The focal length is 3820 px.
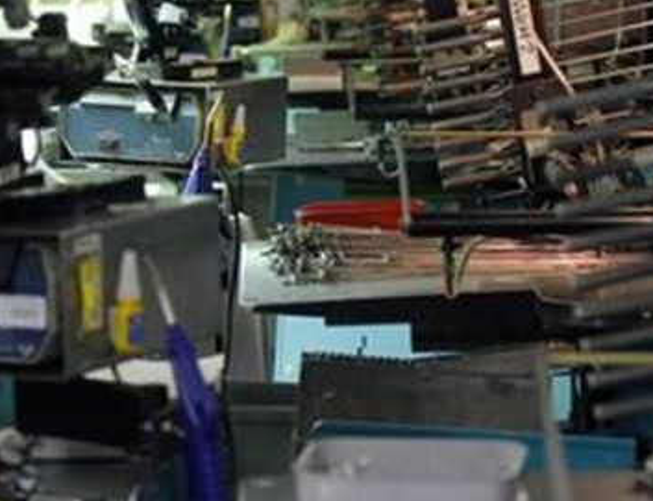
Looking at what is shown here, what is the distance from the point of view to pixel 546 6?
9.43 m

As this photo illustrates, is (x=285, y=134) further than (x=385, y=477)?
Yes

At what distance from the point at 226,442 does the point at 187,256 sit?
0.89 ft

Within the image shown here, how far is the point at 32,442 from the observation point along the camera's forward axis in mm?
4477

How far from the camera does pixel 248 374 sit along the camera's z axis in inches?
254

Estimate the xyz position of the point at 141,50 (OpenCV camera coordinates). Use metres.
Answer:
(-0.44, -0.48, 9.15)

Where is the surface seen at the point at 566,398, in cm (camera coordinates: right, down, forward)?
(38, 23, 605)

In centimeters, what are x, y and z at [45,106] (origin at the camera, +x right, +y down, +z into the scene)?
(-33, -17, 449)

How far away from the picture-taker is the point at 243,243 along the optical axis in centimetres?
744

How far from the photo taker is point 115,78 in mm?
8945

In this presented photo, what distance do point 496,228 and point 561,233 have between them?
12 centimetres

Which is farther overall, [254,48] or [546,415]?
[254,48]

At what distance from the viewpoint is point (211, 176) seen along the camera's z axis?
8.28 metres

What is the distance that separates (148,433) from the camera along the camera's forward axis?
14.4ft

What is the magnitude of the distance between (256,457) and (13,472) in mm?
522

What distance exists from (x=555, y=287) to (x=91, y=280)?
1940 mm

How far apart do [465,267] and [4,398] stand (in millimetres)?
2065

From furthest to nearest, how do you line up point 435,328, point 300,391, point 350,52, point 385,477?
point 350,52 > point 435,328 > point 300,391 > point 385,477

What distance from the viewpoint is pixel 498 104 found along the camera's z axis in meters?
8.44

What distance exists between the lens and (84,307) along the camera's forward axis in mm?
4197

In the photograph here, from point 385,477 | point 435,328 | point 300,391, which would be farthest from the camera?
point 435,328

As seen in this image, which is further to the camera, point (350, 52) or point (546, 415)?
point (350, 52)

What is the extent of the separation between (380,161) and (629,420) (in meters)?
4.87
